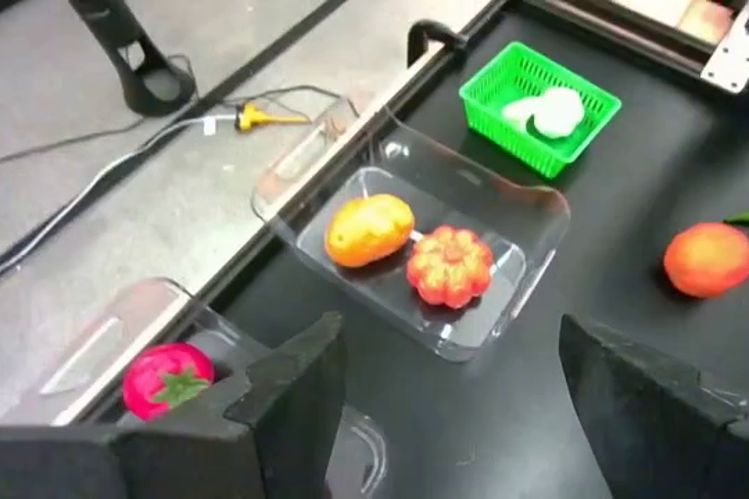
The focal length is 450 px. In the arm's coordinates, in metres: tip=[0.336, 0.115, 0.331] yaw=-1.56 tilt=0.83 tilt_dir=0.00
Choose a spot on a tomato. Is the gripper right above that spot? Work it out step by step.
Tomato: at (169, 374)
Where the gripper would land: (425, 445)
Gap right in the picture ≈ -0.213 m
Gap up in the picture ≈ 0.049 m
Picture right, in the arm's axes = (cos(yaw), sin(yaw)) = (cos(-1.56), sin(-1.56)) = (0.011, -1.000)
Picture up, in the arm's axes = (-sin(yaw), cos(yaw)) = (1.000, 0.011)
Move = gap right × picture right + gap up × picture up = -0.213 × (0.011, -1.000) + 0.049 × (1.000, 0.011) = (0.047, 0.214) m
Target = tip + move = (0.336, 0.115) + (0.047, 0.214) = (0.383, 0.329) m
Length of the move = √(0.047² + 0.214²) = 0.219 m
Lined up (within 0.02 m)? 0.219 ≥ 0.02, so no
